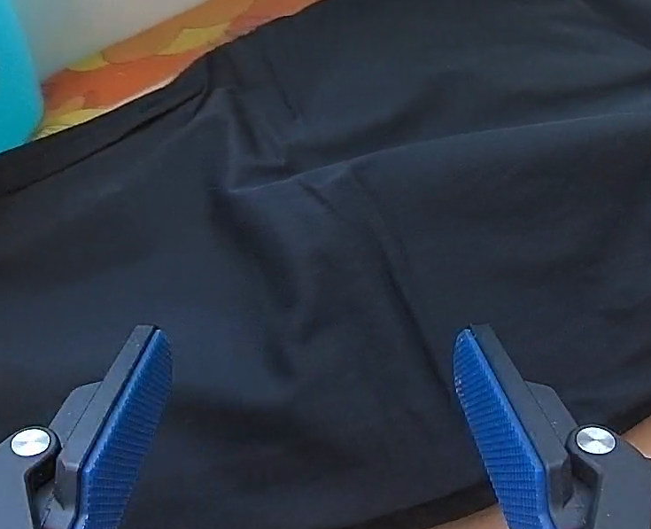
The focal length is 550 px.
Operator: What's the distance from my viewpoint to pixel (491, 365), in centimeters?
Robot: 9.9 centimeters
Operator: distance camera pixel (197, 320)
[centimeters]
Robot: 16.3 centimeters
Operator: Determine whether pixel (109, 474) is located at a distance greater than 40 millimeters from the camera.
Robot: yes
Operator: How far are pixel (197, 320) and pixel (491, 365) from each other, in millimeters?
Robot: 95 millimeters
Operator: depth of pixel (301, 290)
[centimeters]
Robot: 16.0 centimeters
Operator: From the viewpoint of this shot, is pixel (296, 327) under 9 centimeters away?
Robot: no
